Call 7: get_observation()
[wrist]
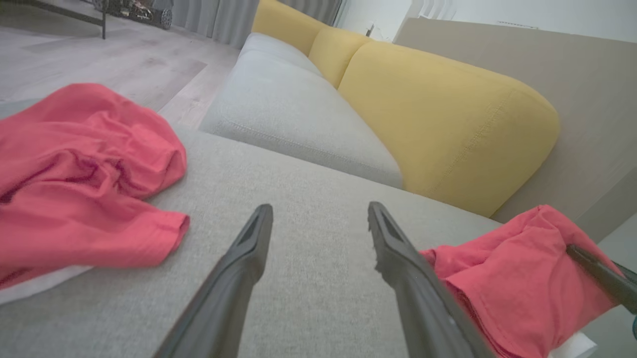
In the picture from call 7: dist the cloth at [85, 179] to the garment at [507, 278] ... 36.9 cm.
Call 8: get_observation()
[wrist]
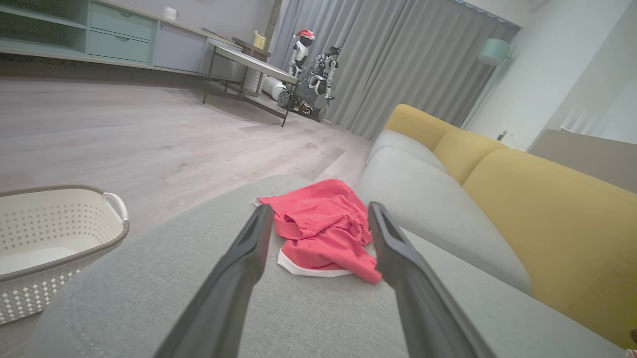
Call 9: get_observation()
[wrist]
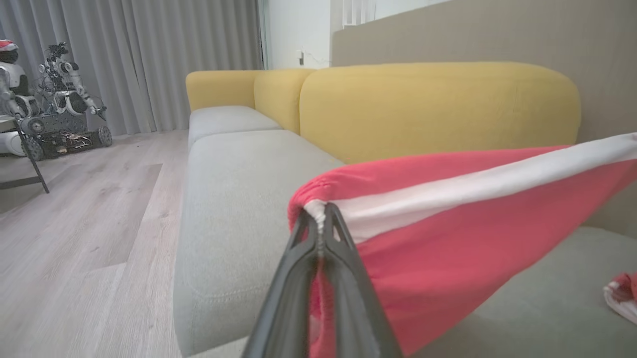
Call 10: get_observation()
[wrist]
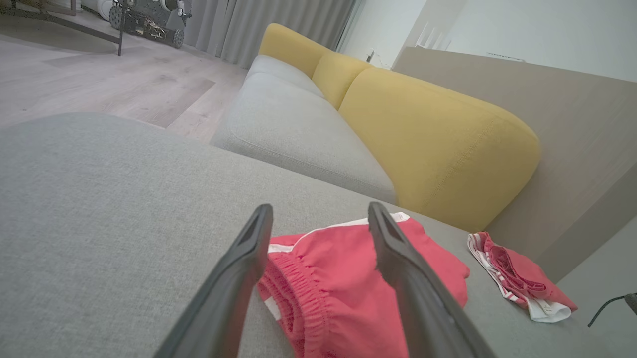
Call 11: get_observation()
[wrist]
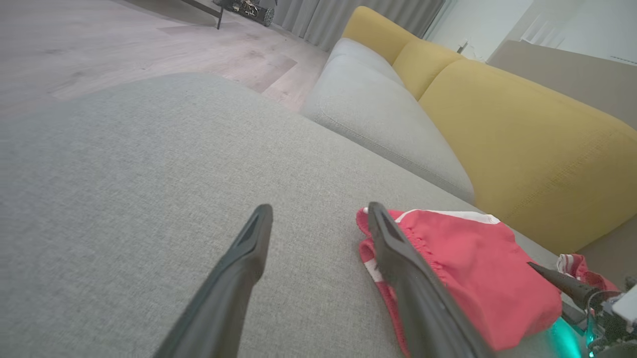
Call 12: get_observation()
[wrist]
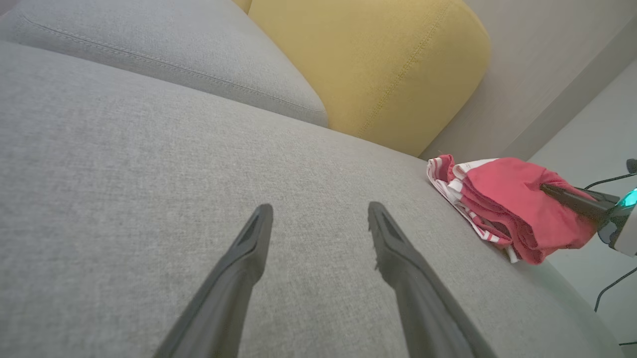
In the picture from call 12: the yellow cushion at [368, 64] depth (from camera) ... 56.6 cm.
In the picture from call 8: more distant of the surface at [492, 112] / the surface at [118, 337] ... The surface at [492, 112].
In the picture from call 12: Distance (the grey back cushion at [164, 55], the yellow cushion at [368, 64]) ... 41.5 cm.
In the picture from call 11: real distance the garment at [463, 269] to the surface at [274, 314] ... 19.6 cm.
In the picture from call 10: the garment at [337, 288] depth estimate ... 18.3 cm.
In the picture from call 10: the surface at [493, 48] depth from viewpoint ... 133.1 cm.
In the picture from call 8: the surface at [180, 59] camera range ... 196.1 cm.
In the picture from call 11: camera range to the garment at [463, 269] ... 24.7 cm.
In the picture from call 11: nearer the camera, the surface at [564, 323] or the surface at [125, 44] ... The surface at [564, 323].
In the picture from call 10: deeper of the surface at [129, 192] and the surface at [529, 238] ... The surface at [529, 238].
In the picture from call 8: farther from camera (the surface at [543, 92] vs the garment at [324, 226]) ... The surface at [543, 92].
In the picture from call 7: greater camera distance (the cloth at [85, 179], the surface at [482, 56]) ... The surface at [482, 56].
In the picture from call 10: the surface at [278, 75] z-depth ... 160.3 cm.
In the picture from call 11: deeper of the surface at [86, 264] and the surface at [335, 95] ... The surface at [335, 95].
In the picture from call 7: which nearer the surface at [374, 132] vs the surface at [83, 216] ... The surface at [83, 216].
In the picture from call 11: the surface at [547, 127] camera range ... 64.3 cm.
